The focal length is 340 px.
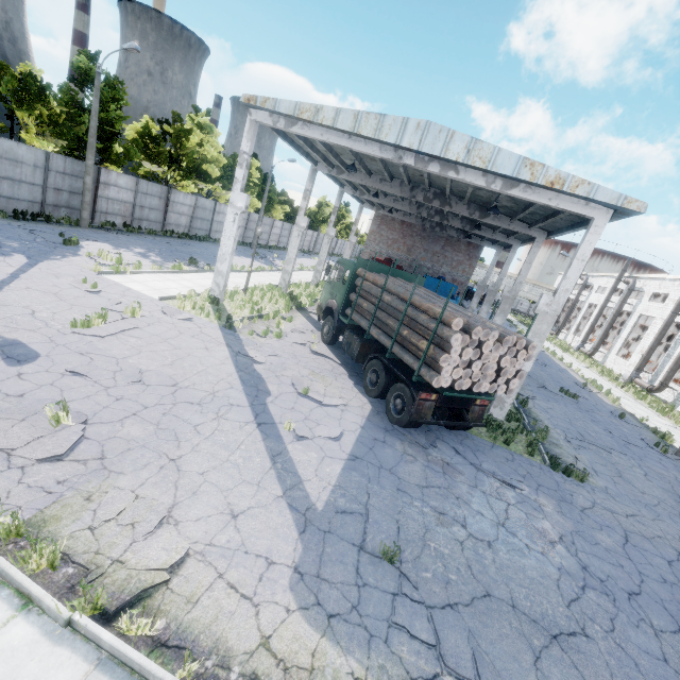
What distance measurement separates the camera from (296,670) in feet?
12.4

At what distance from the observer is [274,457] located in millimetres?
6953

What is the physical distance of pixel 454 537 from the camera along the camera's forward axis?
255 inches

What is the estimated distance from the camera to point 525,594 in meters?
5.75

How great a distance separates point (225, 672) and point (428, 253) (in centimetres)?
3230

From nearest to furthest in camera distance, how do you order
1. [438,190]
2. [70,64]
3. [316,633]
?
[316,633]
[438,190]
[70,64]

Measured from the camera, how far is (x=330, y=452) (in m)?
7.73

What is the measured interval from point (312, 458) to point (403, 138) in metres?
10.8

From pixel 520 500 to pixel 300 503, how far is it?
5.70 meters

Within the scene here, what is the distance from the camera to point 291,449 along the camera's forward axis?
7.35m

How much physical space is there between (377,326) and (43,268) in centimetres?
1254

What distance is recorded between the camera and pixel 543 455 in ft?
36.0

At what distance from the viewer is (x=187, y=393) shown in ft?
26.5

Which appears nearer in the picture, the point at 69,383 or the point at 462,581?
the point at 462,581

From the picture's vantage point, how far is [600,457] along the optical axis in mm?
12742

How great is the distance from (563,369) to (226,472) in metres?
31.4

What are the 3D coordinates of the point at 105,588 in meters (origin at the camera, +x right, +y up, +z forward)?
(-2.69, -2.85, 3.90)

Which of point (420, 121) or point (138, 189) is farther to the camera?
point (138, 189)

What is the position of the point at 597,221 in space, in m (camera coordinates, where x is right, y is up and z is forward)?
(8.34, 3.83, 11.00)

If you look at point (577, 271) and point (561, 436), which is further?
point (561, 436)

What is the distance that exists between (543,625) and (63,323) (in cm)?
1246

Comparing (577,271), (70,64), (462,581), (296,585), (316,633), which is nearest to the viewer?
(316,633)

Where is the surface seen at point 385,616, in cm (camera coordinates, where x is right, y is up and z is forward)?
(62, -378, 464)
